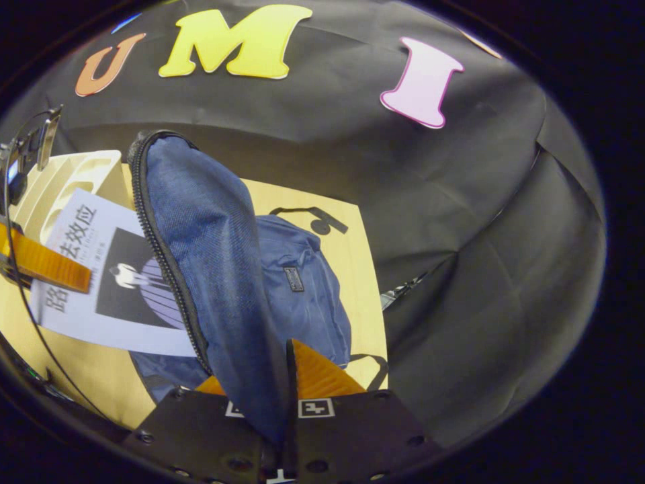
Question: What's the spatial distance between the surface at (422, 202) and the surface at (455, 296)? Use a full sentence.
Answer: The actual distance between the surface at (422, 202) and the surface at (455, 296) is close to 380 millimetres.

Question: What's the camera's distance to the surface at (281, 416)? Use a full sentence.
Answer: Relative to the camera, the surface at (281, 416) sits at a depth of 56 millimetres.

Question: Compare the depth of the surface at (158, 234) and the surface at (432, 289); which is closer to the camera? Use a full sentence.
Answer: In the comparison between the surface at (158, 234) and the surface at (432, 289), the closer to the camera is the surface at (158, 234).

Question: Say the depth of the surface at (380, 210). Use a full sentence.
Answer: Seen from the camera, the surface at (380, 210) lies at a depth of 694 millimetres.

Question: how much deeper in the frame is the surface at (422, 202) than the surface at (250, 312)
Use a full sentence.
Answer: Taking the surface at (250, 312) as the reference, the surface at (422, 202) is farther away by 571 millimetres.

